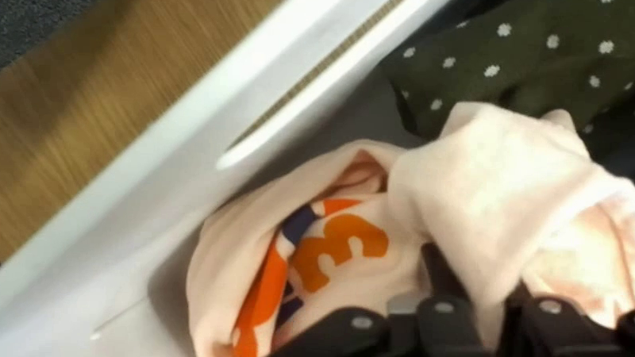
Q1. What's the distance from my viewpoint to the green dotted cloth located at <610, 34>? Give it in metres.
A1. 0.165 metres

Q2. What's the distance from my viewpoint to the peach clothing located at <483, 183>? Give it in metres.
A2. 0.151 metres

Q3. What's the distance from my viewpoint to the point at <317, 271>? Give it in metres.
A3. 0.182 metres

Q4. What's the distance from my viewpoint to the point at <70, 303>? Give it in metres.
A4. 0.158 metres

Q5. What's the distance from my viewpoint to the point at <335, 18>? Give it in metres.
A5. 0.109 metres

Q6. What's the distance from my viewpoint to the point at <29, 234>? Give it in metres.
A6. 0.286 metres

